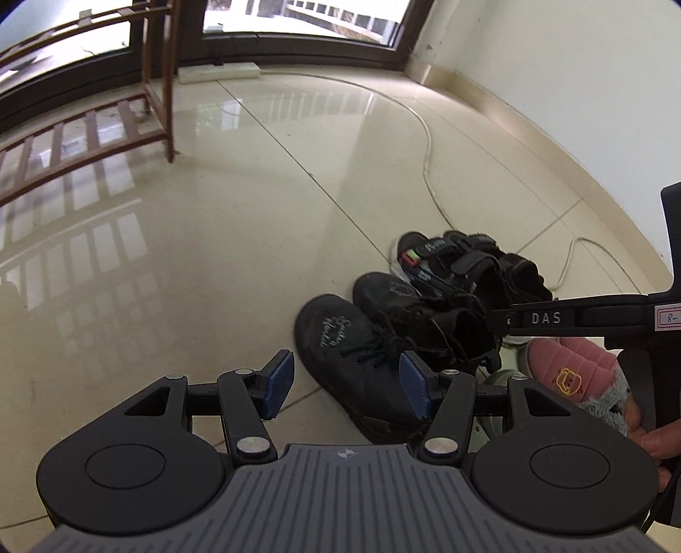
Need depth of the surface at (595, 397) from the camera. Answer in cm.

29.4 centimeters

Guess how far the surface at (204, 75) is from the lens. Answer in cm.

64.3 centimeters

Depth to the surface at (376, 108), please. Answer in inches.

30.5 inches

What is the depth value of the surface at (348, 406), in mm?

274 millimeters

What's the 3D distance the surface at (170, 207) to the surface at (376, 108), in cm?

62.5 centimeters

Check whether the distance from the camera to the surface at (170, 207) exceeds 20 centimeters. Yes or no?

yes

